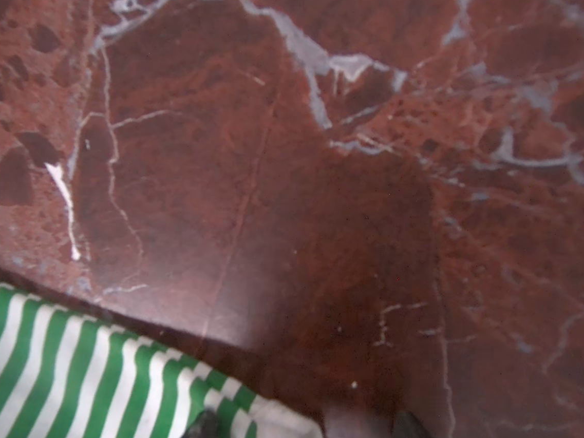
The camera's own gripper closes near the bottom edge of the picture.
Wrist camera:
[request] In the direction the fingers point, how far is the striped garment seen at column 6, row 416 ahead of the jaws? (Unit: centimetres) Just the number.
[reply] 1
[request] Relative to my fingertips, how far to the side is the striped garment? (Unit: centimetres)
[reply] 9 left
